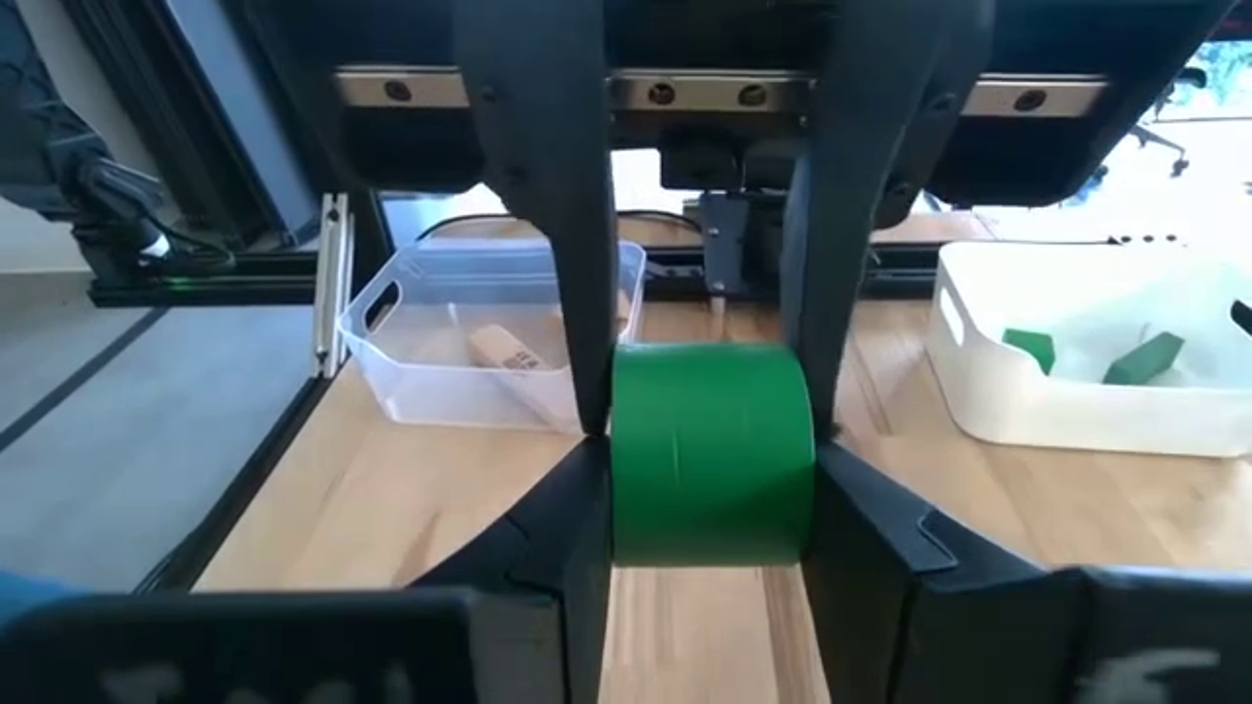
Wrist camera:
Is a leftward move in the image the correct choice for getting from the small green block at (1145, 362) to the green round-sided block at (711, 399)?
Answer:
yes
If the green round-sided block at (711, 399) shifted slightly right in the frame, would the horizontal distance between the green round-sided block at (711, 399) and the small green block at (1145, 362) shrink?
Answer:
yes
